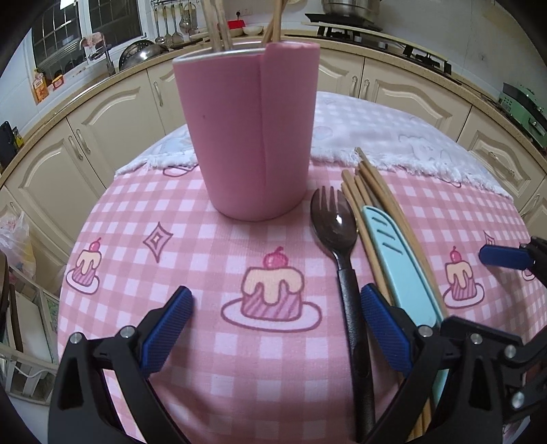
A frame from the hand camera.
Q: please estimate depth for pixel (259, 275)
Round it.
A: Roughly 12 centimetres
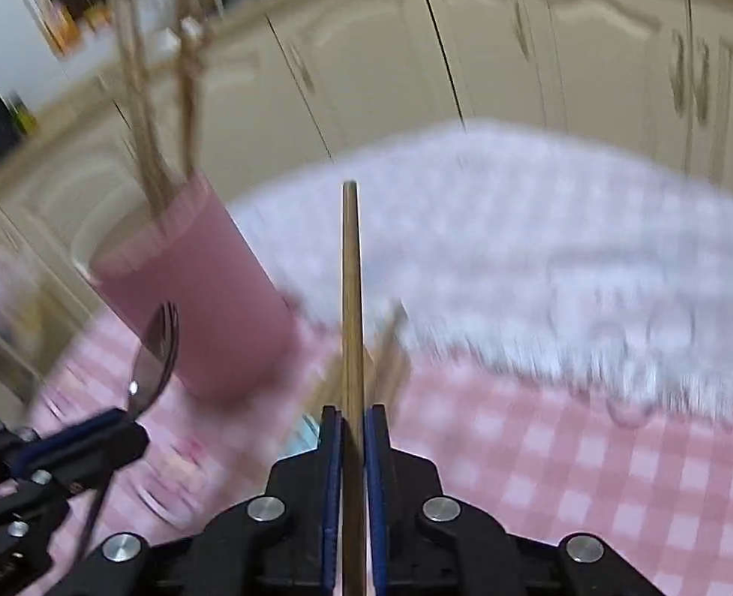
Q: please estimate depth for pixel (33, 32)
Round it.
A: Roughly 110 centimetres
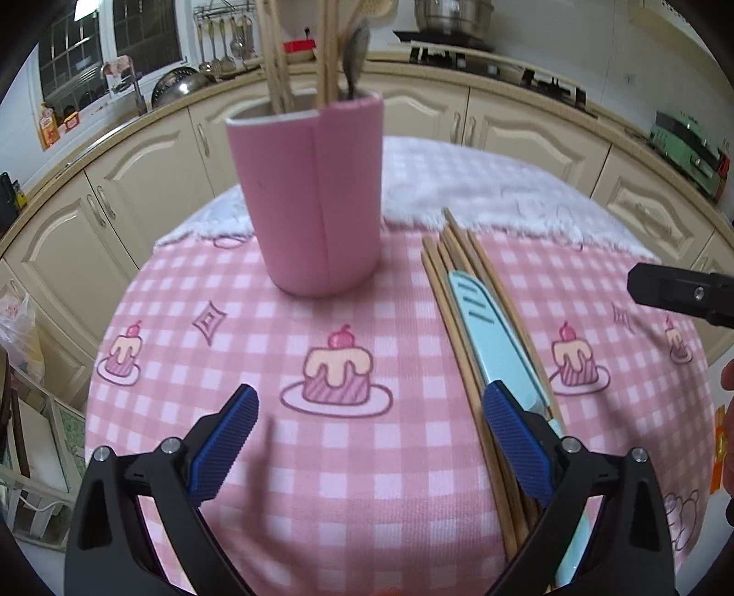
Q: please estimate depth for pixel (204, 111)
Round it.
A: Roughly 71 centimetres
